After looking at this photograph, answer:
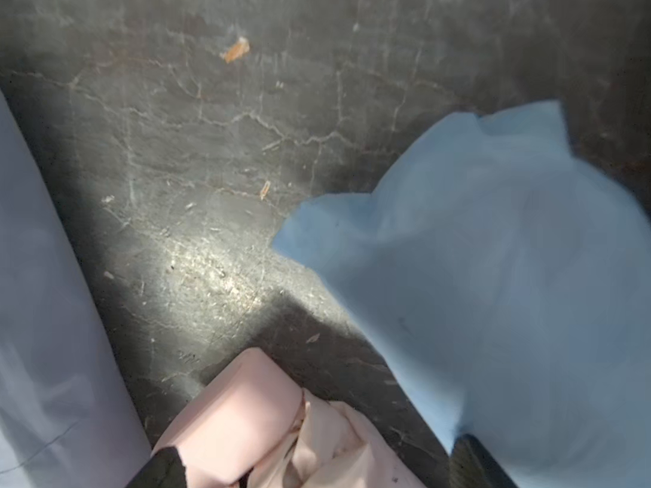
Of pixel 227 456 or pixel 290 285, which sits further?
pixel 290 285

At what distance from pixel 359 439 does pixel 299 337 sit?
0.131ft

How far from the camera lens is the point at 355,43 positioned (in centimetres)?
11.7

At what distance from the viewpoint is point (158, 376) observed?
16.6 centimetres

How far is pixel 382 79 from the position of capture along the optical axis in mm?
120

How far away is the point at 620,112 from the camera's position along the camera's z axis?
116 mm

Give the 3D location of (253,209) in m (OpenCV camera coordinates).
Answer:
(-0.025, -0.011, 0.137)

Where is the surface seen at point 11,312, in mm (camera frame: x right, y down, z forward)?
(-93, 19, 114)

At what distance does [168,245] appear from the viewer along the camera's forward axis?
145 mm

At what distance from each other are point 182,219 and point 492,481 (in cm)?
11.6

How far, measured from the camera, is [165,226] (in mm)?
143

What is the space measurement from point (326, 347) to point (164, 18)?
116mm

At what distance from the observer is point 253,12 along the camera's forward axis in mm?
117

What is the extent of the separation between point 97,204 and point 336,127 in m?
0.090

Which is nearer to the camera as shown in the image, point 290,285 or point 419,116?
point 419,116

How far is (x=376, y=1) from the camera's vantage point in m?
0.113

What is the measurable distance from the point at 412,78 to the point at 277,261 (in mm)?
70

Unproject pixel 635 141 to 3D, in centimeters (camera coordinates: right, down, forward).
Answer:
(8.7, -2.7, 11.8)

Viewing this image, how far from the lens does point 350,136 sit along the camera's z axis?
126 millimetres

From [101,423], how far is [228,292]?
6.0 cm

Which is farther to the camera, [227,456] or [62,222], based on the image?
[62,222]
